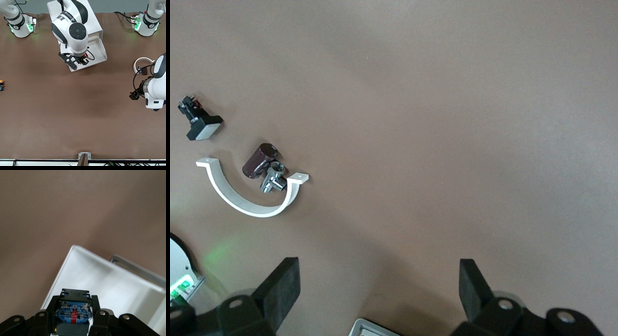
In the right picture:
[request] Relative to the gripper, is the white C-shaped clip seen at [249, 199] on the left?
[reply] yes
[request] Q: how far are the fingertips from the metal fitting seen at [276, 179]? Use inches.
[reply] 13.4 in
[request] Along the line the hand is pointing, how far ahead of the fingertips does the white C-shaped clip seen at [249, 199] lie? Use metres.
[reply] 0.329 m
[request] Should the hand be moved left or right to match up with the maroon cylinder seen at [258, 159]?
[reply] left
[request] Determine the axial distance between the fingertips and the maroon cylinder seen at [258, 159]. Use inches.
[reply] 10.5 in
